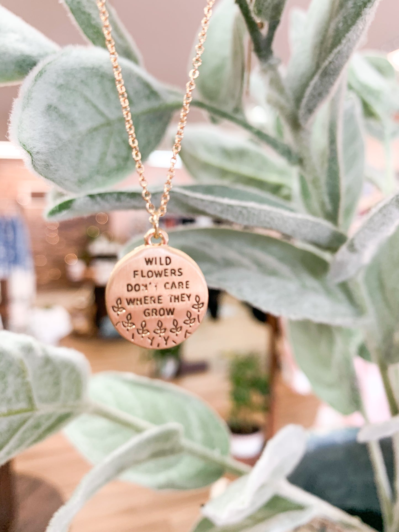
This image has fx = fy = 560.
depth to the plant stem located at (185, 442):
13 cm.
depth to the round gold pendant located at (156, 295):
11 cm.
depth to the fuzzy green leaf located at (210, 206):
10 cm.
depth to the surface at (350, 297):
12 cm.
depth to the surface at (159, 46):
16 cm.
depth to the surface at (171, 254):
11 cm.
